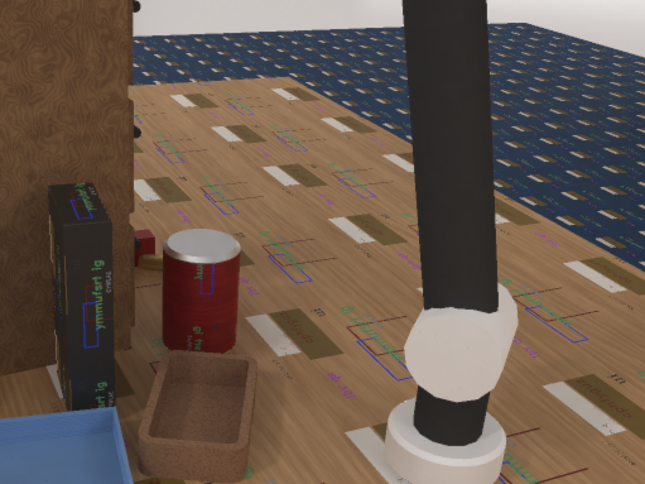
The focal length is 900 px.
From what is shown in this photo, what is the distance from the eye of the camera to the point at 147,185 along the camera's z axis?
1281mm

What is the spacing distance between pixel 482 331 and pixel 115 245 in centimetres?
35.3

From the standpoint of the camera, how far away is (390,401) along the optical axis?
82.7 cm

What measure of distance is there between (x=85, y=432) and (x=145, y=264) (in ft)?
1.043

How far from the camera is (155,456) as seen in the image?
688 millimetres

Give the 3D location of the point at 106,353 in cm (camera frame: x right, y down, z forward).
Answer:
(-17.8, 9.1, 72.6)

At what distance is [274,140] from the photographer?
4.980ft

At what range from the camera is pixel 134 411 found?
2.540 feet

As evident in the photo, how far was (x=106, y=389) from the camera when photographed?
740 millimetres

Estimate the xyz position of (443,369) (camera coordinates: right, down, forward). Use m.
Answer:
(0.090, 0.095, 0.676)

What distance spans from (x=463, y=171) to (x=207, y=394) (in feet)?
1.062

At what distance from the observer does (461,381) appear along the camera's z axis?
67.4cm

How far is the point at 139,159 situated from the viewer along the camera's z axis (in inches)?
54.26

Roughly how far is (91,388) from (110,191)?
0.178 m

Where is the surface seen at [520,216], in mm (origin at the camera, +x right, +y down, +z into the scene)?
(277, -35, 1283)

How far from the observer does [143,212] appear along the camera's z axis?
1.186 m
